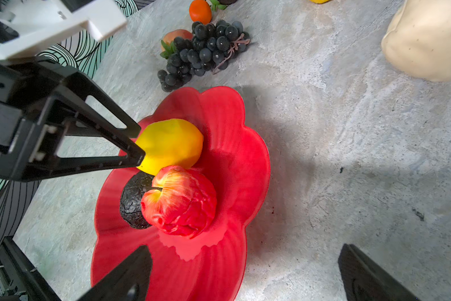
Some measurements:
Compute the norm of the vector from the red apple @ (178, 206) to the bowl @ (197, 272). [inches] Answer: 2.8 inches
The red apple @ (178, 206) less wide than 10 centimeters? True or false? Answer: true
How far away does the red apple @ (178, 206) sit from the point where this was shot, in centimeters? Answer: 17.7 centimeters
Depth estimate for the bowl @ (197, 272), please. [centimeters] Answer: 19.4 centimeters
